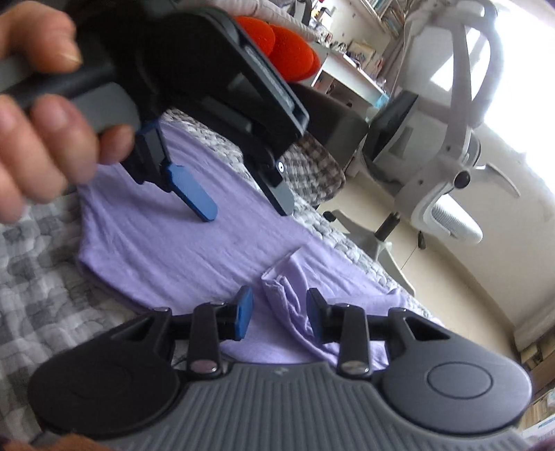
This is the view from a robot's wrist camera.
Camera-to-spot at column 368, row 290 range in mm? 238
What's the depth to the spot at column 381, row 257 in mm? 994
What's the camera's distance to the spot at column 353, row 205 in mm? 1620
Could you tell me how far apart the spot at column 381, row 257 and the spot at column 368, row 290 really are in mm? 827
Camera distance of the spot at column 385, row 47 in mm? 1569
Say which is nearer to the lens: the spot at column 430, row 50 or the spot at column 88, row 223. spot at column 88, row 223
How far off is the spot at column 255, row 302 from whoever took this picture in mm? 168
